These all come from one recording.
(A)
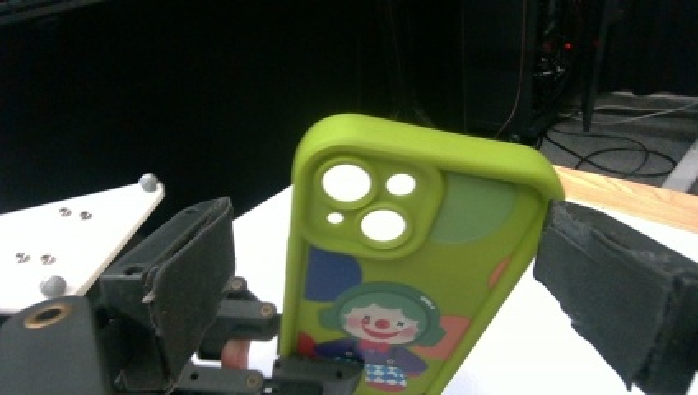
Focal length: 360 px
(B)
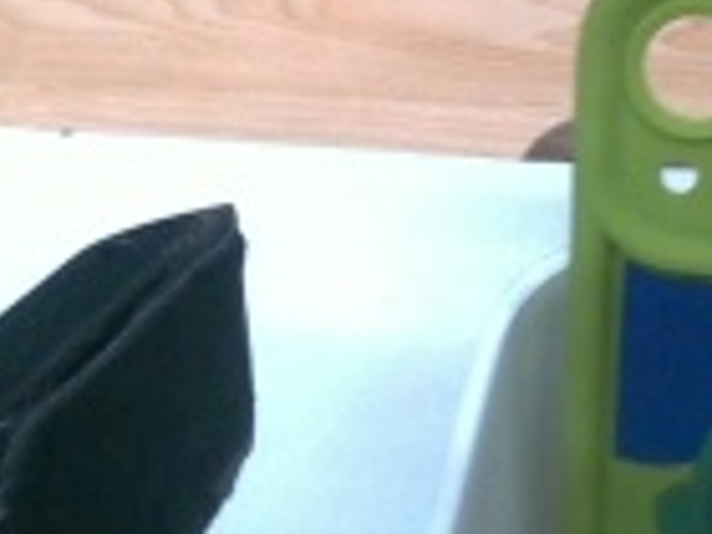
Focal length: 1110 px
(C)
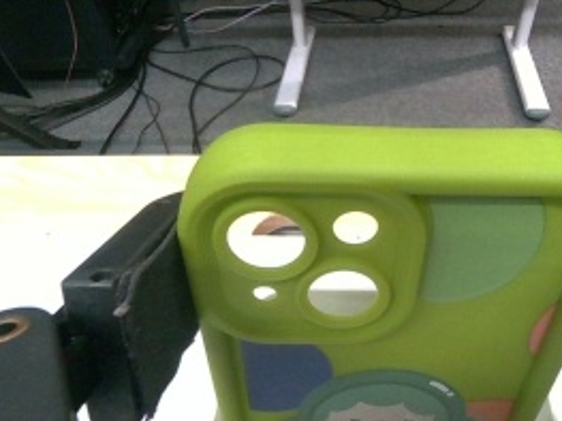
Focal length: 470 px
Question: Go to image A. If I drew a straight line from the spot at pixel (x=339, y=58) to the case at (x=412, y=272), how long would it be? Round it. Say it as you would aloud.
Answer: one hundred thirty-nine centimetres

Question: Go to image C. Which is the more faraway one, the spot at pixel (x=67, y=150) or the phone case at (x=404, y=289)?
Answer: the spot at pixel (x=67, y=150)

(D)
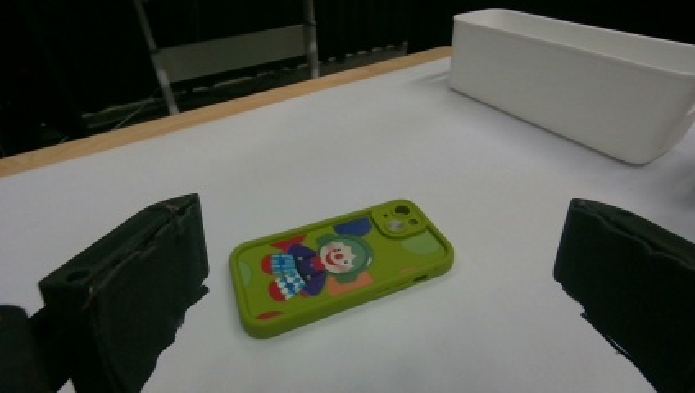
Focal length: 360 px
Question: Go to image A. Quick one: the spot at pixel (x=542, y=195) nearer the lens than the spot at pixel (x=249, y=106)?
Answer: yes

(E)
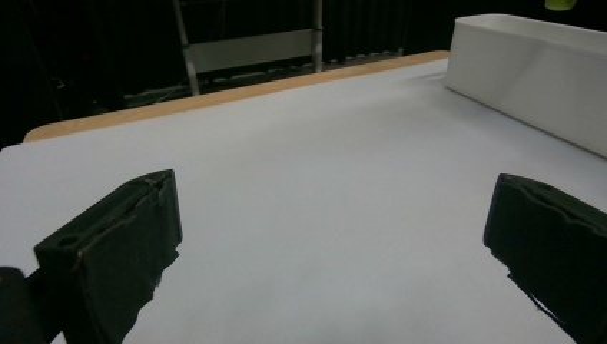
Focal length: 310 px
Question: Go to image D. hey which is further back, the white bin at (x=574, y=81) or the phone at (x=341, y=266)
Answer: the white bin

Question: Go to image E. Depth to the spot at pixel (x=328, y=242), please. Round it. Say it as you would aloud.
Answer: twenty-three centimetres

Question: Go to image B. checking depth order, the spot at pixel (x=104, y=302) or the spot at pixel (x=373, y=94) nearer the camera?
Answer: the spot at pixel (x=104, y=302)

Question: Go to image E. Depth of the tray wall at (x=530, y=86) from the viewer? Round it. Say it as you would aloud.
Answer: thirty-six centimetres

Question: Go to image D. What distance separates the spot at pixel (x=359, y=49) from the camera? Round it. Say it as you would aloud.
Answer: two hundred sixty-three centimetres

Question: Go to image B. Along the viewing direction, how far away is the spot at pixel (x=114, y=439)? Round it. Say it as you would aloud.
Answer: eight centimetres

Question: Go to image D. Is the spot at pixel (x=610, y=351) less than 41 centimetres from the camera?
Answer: yes

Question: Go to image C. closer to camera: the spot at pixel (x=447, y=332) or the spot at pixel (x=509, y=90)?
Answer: the spot at pixel (x=447, y=332)

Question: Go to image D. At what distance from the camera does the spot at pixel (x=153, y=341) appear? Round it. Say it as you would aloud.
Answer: seven centimetres

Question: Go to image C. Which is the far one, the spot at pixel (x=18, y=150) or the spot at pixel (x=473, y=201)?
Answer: the spot at pixel (x=18, y=150)

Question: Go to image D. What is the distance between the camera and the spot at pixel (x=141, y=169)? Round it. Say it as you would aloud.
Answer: thirty-six centimetres

